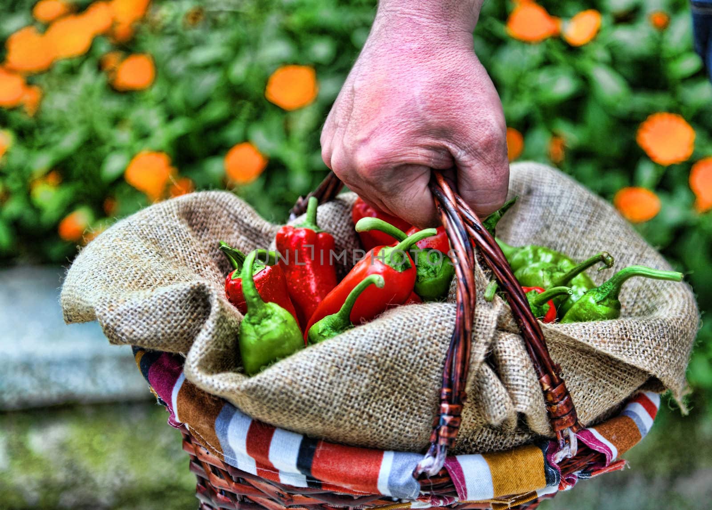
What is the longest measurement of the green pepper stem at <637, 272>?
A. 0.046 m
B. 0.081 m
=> A
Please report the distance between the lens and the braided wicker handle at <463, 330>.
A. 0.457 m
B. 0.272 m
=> A
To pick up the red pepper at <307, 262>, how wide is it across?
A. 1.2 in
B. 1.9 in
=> A
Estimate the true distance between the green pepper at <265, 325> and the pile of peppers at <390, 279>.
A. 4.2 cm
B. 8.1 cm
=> B
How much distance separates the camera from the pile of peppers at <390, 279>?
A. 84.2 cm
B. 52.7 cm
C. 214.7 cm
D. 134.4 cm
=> B
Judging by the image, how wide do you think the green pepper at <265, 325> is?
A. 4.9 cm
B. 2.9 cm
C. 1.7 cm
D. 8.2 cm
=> B
